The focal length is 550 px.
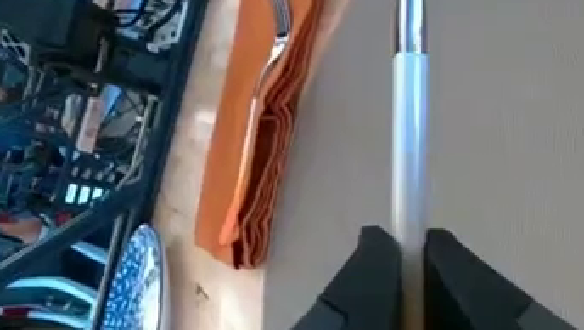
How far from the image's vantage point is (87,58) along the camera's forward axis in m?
0.603

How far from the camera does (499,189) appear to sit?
0.199 m

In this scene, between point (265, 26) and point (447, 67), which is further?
point (265, 26)

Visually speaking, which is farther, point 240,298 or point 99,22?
point 99,22

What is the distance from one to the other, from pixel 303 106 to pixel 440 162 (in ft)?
0.479

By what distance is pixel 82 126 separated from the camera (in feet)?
6.469

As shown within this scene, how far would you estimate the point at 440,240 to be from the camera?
92 mm

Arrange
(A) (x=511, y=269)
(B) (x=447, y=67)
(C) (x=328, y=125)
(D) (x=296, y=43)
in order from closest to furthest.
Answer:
(A) (x=511, y=269) → (B) (x=447, y=67) → (C) (x=328, y=125) → (D) (x=296, y=43)

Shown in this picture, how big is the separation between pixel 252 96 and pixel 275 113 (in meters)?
0.051

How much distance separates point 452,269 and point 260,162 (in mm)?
297

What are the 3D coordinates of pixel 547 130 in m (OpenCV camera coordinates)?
(0.090, -0.012, 0.185)

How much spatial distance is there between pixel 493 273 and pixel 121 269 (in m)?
0.603

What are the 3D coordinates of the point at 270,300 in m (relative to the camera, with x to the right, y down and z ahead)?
(-0.012, 0.084, 0.347)

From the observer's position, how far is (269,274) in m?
0.357

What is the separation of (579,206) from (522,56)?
2.57 inches

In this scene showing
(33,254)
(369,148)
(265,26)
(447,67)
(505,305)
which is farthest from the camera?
(33,254)

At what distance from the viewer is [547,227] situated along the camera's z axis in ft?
0.583

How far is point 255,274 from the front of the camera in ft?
1.232

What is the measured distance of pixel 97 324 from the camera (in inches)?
27.04

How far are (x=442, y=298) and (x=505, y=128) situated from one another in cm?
14.2

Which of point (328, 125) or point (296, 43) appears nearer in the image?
point (328, 125)

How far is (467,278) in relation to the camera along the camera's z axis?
0.077m

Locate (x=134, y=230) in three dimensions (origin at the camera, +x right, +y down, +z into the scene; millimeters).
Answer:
(-175, 74, 651)
